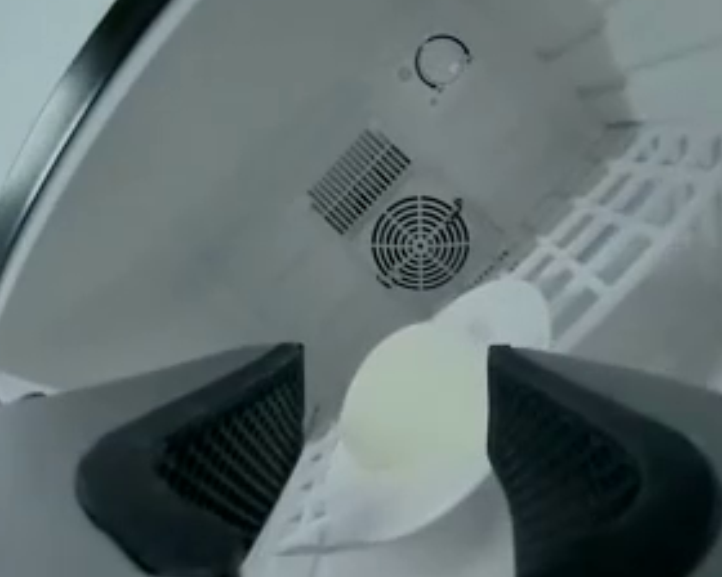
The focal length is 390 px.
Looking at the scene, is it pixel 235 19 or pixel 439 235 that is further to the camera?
pixel 439 235

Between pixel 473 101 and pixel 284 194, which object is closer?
pixel 473 101

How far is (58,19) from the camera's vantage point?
14.05 inches

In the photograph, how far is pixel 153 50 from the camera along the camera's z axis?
4.07 inches

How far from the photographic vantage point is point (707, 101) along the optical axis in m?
0.133

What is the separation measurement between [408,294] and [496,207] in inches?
4.19

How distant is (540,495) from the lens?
109 millimetres

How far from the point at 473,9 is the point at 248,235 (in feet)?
0.894

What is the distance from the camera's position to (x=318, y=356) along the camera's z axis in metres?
0.383

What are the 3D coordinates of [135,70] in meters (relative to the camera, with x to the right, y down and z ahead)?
(-0.078, -0.068, 0.107)

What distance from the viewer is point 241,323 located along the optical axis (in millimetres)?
381

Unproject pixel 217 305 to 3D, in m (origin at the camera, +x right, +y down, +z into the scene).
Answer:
(-0.138, 0.020, 0.378)

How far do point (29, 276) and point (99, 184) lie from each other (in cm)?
5.8

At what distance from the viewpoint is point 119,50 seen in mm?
103

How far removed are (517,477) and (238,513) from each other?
8.1 centimetres

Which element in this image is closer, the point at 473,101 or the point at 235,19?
the point at 235,19

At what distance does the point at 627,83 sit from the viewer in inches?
6.96

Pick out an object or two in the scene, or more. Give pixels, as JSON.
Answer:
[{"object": "plate", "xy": [437, 382]}, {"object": "wire rack", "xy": [648, 199]}]
